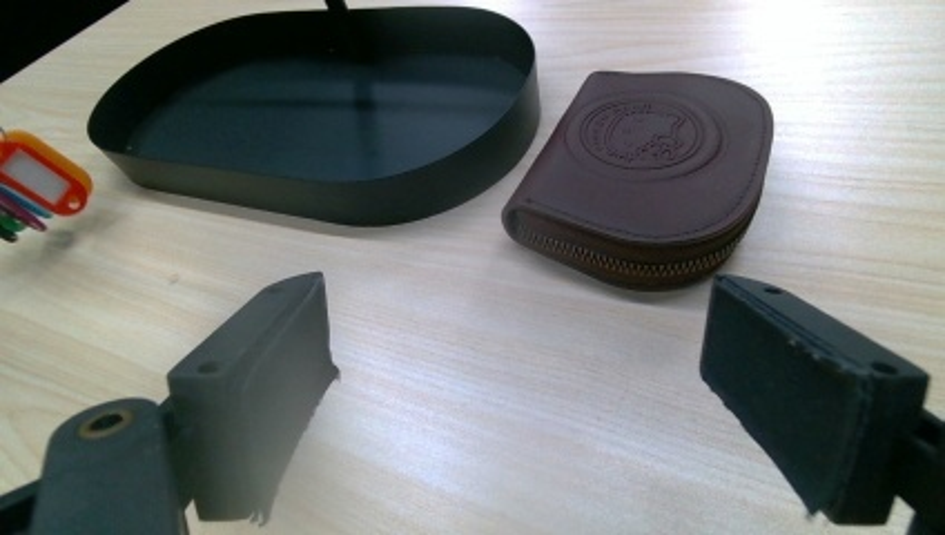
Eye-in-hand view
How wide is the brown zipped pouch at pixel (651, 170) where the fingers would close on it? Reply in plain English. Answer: A grasp on the brown zipped pouch at pixel (651, 170) requires a jaw opening of about 8.4 centimetres.
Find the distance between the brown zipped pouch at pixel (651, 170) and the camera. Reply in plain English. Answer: Seen from the camera, the brown zipped pouch at pixel (651, 170) lies at a depth of 18.2 centimetres.
